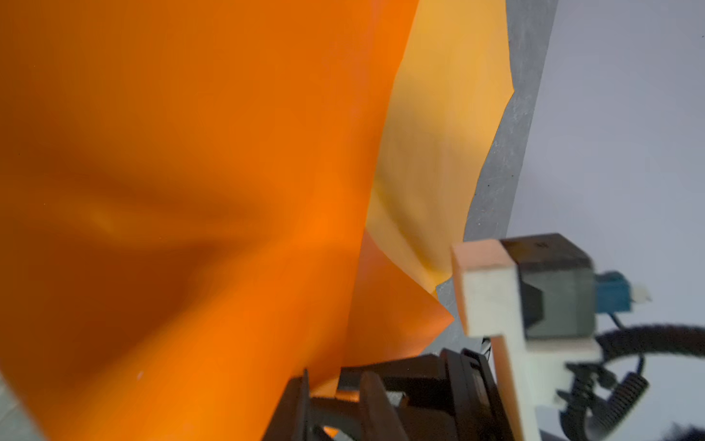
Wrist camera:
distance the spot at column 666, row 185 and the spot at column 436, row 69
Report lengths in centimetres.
approximately 51.6 cm
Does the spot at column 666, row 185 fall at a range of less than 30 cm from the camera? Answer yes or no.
no
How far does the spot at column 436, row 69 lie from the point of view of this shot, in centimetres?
approximately 25.8 cm
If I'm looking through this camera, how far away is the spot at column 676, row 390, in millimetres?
approximately 565 mm
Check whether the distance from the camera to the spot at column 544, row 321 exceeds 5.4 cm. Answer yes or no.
yes
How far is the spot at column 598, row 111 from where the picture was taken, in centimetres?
approximately 58.3 cm
